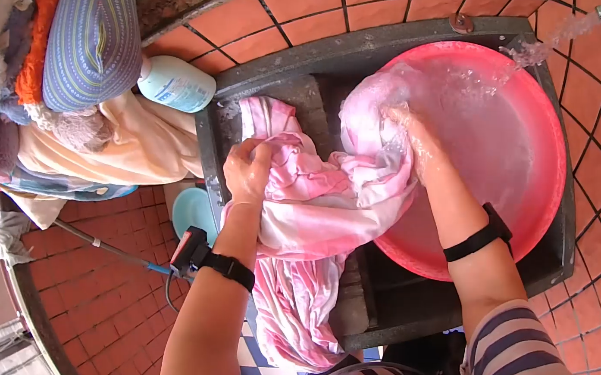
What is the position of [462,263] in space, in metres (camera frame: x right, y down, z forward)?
(0.202, 0.100, 0.281)

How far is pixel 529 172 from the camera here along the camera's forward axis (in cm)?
40.1

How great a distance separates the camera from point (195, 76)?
14.90 inches

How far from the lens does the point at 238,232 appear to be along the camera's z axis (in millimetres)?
337

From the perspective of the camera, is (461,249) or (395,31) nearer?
(461,249)

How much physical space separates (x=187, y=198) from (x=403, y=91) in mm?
1130

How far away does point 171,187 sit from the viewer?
1.384 m

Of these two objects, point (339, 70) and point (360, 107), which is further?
point (339, 70)

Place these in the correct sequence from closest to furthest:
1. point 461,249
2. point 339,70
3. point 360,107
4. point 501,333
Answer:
point 501,333 < point 461,249 < point 360,107 < point 339,70

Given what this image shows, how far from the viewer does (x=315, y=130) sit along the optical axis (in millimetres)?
461

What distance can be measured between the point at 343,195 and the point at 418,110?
174mm

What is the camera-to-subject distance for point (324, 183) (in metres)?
0.369

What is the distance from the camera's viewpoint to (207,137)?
1.523ft

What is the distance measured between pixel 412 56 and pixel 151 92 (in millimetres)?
432

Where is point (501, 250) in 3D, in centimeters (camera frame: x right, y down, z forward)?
(24.4, 8.1, 25.0)

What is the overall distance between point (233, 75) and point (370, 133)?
0.891ft

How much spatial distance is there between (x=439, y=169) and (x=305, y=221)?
7.56 inches

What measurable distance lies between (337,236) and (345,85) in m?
0.321

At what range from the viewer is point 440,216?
321mm

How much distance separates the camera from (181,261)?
30.1cm

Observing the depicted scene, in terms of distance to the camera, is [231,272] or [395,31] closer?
[231,272]

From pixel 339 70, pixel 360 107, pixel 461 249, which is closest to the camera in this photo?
pixel 461 249

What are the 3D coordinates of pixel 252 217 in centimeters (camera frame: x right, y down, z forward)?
(-6.6, 4.1, 36.2)
